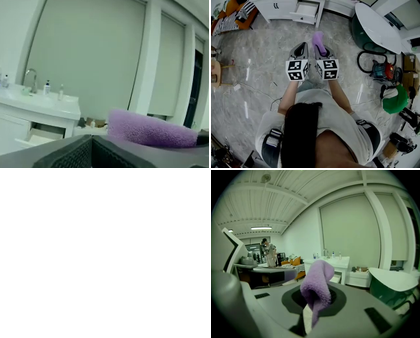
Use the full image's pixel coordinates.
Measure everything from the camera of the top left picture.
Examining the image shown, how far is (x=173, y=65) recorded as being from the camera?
184.6 cm

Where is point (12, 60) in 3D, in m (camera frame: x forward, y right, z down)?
(0.977, -1.040, -0.265)

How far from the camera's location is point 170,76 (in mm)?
1839

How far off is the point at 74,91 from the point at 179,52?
79.19 inches

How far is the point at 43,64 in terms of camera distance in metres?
1.25

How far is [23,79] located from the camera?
1175 mm

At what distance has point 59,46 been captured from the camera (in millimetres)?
1291

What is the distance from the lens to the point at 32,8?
100.1 centimetres

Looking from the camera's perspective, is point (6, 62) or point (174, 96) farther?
point (174, 96)

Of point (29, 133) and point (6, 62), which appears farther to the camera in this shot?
point (6, 62)

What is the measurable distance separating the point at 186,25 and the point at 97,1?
188.9 cm

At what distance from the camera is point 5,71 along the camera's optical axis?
956mm

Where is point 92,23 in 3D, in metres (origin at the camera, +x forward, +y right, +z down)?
(1.402, -0.147, -0.840)

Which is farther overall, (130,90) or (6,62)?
(130,90)

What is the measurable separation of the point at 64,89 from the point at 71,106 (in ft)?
1.60

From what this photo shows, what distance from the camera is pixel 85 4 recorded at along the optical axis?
1349 mm

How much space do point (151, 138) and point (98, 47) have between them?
4.777 feet
